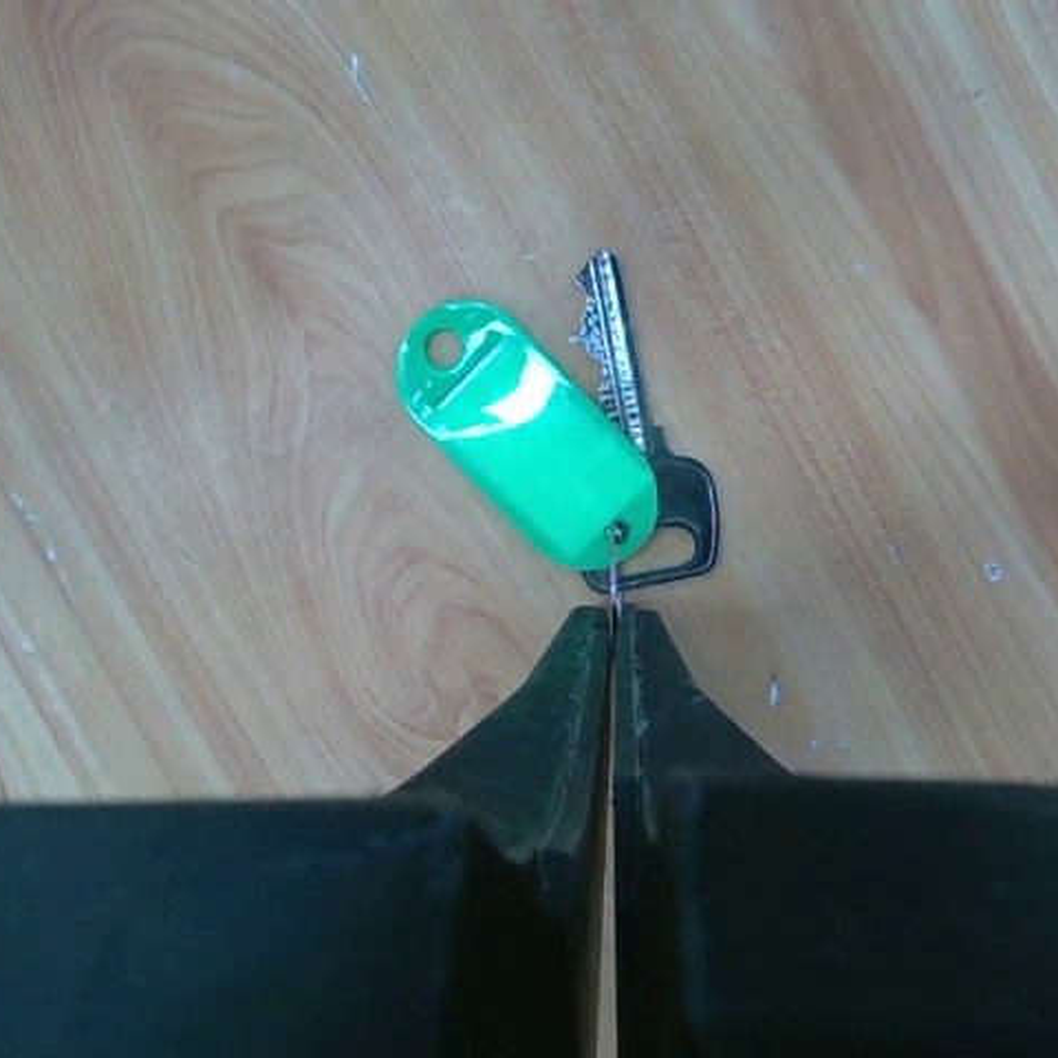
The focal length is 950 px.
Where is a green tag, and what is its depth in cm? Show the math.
Position in the image: (501, 408)
Endpoints: (416, 321), (637, 549)
Span in pixels = √((637 − 416)² + (549 − 321)²) = 318 px
Actual span ≈ 4.9 cm
Distance = focal length × actual span / span in pixels = 950 × 4.9 / 318 = 14.6 cm
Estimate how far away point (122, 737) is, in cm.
15.4
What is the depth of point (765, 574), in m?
0.152
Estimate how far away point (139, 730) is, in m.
0.153
